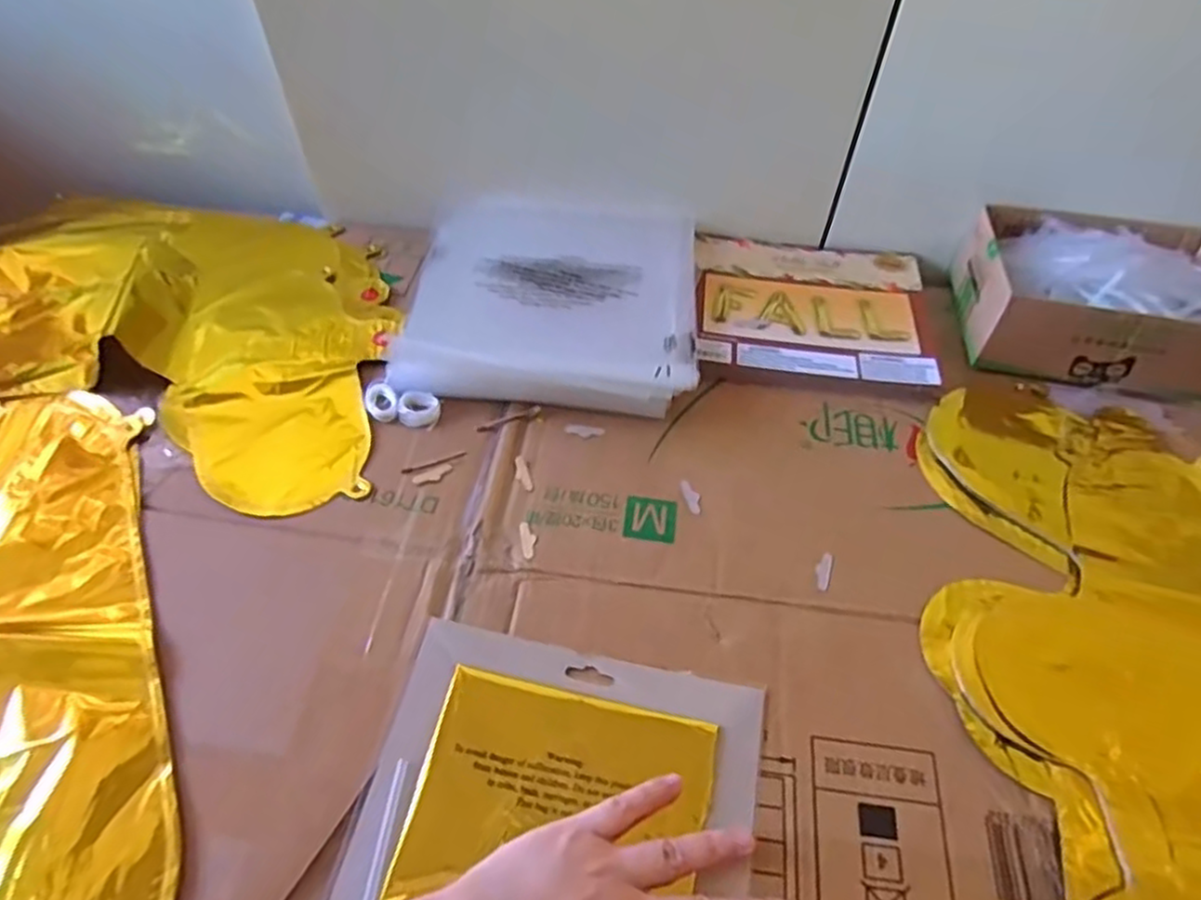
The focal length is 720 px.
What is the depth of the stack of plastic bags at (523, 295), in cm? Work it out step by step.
Edge pixels: (389, 345), (698, 376)
True size ≈ 24.8 cm
Apparent size = sqrt((698 - 389)^2 + (376 - 345)^2) = 311 px
Depth = focal length * true size / apparent size = 720 * 24.8 / 311 = 57.4 cm
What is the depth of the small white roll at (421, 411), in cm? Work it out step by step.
Edge pixels: (397, 409), (441, 409)
True size ≈ 3.2 cm
Apparent size = 441 - 397 = 44 px
Depth = focal length * true size / apparent size = 720 * 3.2 / 44 = 52.4 cm
